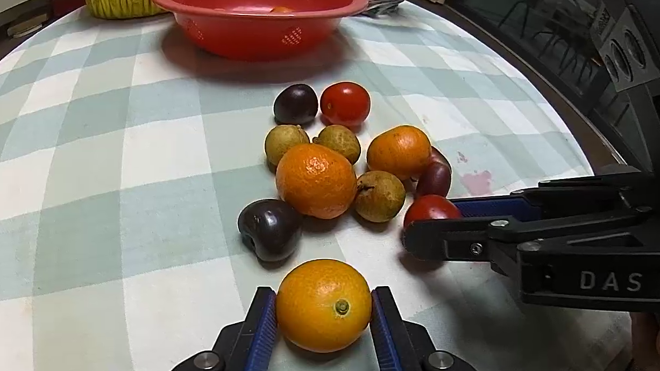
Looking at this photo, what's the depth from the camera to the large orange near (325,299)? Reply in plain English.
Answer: The camera sees the large orange near (325,299) at a depth of 10.8 centimeters.
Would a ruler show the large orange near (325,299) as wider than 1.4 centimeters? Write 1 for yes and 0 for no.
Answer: 1
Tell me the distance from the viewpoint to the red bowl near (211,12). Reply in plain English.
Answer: The camera is separated from the red bowl near (211,12) by 18.6 centimeters.
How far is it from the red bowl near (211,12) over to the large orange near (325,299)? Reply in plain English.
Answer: The real-world distance between the red bowl near (211,12) and the large orange near (325,299) is approximately 19.7 centimeters.
